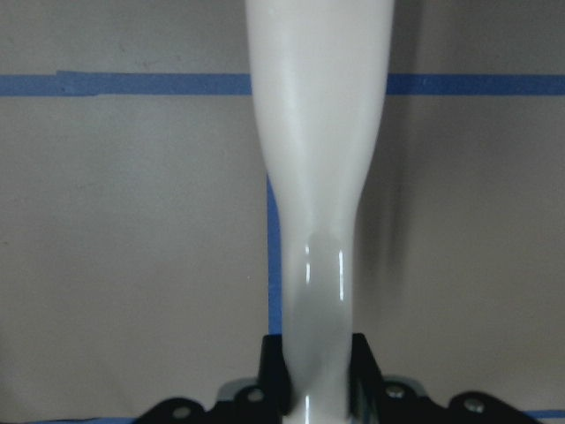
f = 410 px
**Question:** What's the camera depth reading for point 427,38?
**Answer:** 18.8 cm

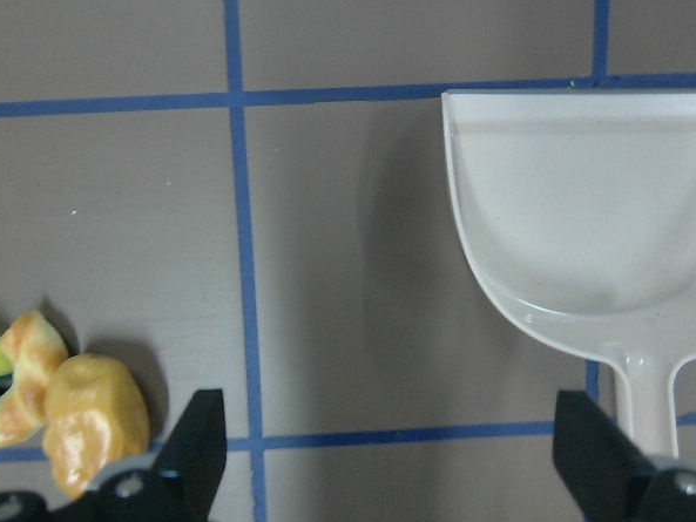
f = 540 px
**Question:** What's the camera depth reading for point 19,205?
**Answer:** 36.0 cm

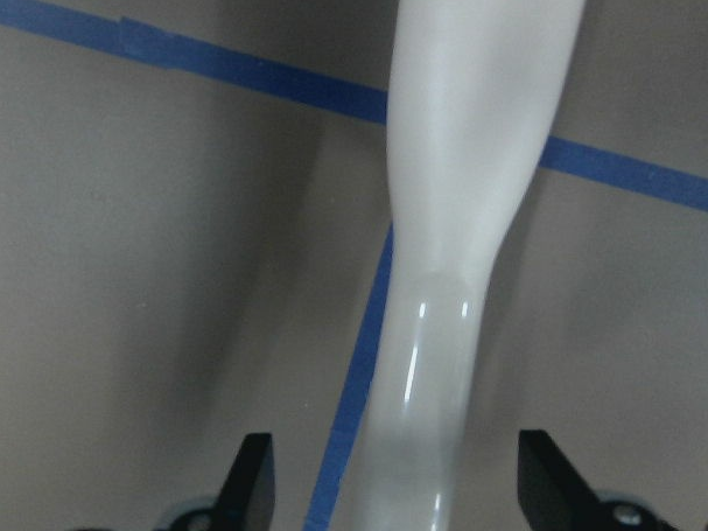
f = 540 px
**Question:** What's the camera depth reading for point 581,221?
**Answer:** 17.7 cm

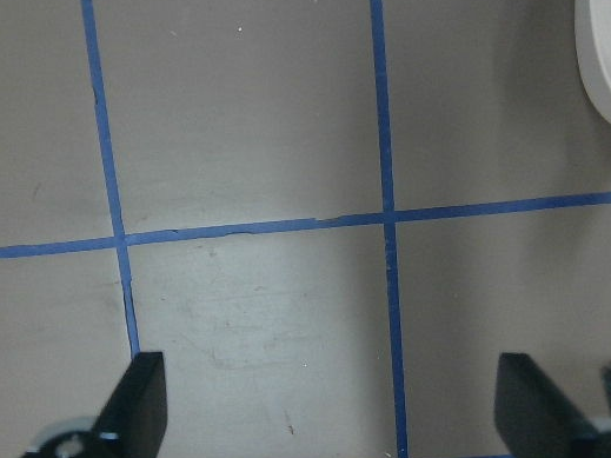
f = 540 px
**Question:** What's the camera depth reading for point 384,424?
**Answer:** 49.4 cm

